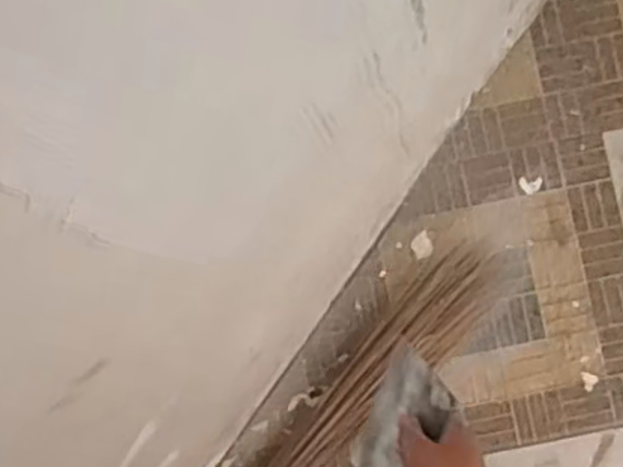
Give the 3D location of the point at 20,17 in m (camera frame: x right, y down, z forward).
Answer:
(-0.102, -0.076, 0.336)

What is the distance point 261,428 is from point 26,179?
2.703ft

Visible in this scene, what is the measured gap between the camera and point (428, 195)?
119.0 centimetres

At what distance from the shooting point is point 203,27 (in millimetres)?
452

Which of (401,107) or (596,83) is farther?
(596,83)

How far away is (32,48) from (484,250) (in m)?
0.889

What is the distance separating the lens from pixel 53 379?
56.8cm

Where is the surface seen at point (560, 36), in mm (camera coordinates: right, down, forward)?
(342, -269, 1189)

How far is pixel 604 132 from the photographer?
1.162m

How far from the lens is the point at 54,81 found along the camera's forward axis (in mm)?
372

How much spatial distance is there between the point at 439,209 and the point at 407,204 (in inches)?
1.71

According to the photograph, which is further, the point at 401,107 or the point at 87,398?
the point at 401,107

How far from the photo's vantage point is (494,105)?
1.188 metres

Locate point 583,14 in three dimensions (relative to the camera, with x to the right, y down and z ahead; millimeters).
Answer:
(373, -301, 1189)

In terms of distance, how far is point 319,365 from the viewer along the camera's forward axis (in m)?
1.179

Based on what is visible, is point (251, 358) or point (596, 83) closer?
point (251, 358)

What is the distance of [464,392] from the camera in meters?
1.138

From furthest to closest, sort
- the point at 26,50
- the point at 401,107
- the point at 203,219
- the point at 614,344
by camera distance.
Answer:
the point at 614,344
the point at 401,107
the point at 203,219
the point at 26,50

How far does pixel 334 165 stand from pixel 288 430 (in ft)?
1.518

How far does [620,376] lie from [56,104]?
926mm

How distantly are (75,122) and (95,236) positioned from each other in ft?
0.326

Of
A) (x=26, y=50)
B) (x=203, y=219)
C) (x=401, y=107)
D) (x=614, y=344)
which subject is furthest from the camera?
(x=614, y=344)

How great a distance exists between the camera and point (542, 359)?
3.723ft
